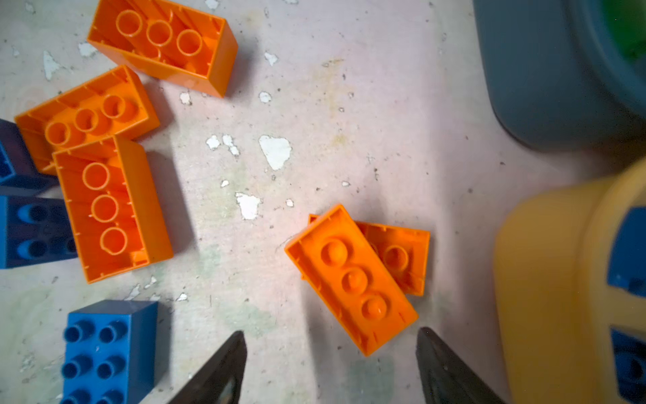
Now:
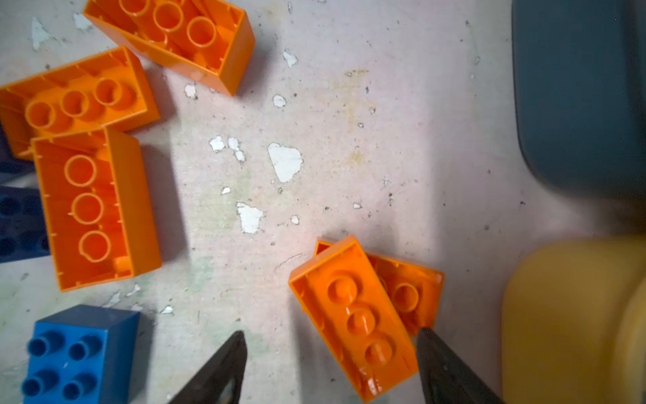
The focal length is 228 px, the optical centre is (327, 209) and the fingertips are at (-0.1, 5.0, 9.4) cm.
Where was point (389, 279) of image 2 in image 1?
[380, 245]
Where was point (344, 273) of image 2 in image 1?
[334, 238]
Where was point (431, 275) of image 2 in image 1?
[418, 235]
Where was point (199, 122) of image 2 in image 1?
[195, 124]
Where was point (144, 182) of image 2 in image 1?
[151, 183]
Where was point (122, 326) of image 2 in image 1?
[143, 313]
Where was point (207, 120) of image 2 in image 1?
[202, 122]
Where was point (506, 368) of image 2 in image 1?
[502, 317]
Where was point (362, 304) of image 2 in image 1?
[354, 265]
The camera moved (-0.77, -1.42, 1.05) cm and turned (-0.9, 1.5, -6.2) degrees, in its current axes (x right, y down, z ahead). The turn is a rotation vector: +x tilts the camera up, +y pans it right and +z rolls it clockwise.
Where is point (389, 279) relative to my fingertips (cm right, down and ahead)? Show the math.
Match in image 1: (380, 245)
Lens distortion: small
With the camera's turn undone = (380, 245) rotated by (0.9, -1.5, 6.2) degrees = (370, 246)
Parallax in y = 246 − 279 = -33 px
Pixels from centre = 246 − 209 = 37 px
Depth = (focal length × move down − pixels from centre × move ahead) ÷ parallax = (228 × (-1.42) − 37 × 1.05) ÷ (-33) = (-323.76 − 38.85) ÷ (-33) = -362.61 ÷ (-33) = 11.0 cm
Right of the camera ≈ 3.0 cm
Down from the camera ≈ 3.1 cm
Offset = (right, down, depth) − fingertips = (3.0, 3.1, 11.0) − (-0.1, 5.0, 9.4) = (3.1, -1.9, 1.6) cm
Between the fingers? no
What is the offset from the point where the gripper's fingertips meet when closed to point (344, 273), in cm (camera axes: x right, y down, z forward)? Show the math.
Match in image 1: (334, 238)
Lens distortion: small
With the camera's turn undone = (334, 238) rotated by (0.9, -1.5, 6.2) degrees = (325, 235)
Parallax in y = 235 − 273 = -38 px
Pixels from centre = 235 − 209 = 26 px
Depth = (focal length × move down − pixels from centre × move ahead) ÷ parallax = (228 × (-1.42) − 26 × 1.05) ÷ (-38) = (-323.76 − 27.3) ÷ (-38) = -351.06 ÷ (-38) = 9.2 cm
Right of the camera ≈ 0.7 cm
Down from the camera ≈ 2.4 cm
Offset = (right, down, depth) − fingertips = (0.7, 2.4, 9.2) − (-0.1, 5.0, 9.4) = (0.8, -2.6, -0.2) cm
Between the fingers? no
